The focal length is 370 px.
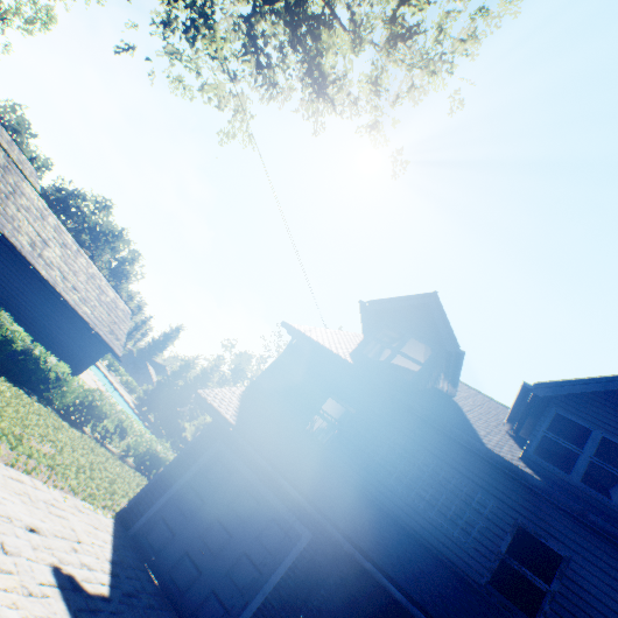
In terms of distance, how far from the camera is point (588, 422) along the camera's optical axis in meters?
9.05

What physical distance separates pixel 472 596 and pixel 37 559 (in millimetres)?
7337

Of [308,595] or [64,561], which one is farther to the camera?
[308,595]

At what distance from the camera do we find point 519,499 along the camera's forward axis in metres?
8.05

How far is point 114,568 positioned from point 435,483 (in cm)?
683

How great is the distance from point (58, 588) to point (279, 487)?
190 inches

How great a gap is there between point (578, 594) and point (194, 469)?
27.8ft

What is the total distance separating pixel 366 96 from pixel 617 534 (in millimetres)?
11901

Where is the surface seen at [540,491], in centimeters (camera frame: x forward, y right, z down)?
(784, 477, 379)

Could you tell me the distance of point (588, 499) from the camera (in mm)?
8029

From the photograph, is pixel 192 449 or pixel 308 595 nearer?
pixel 308 595

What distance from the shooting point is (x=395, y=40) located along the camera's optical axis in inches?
506

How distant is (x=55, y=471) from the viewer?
830cm

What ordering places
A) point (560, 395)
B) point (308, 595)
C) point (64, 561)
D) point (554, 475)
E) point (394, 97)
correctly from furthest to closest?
1. point (394, 97)
2. point (560, 395)
3. point (554, 475)
4. point (308, 595)
5. point (64, 561)

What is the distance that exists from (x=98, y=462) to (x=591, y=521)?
44.5 ft

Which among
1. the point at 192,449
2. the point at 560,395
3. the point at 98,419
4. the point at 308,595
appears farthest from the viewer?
the point at 98,419

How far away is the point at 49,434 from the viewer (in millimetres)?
10903

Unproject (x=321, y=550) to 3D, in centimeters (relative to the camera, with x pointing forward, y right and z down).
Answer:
(800, 25, 523)

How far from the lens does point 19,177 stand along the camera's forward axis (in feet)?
52.8

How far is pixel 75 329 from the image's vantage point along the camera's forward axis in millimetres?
18453

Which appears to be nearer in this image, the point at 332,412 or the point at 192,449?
the point at 192,449

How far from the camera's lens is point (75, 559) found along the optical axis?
6055 mm

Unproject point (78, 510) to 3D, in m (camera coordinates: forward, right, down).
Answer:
(7.62, -4.84, 4.23)
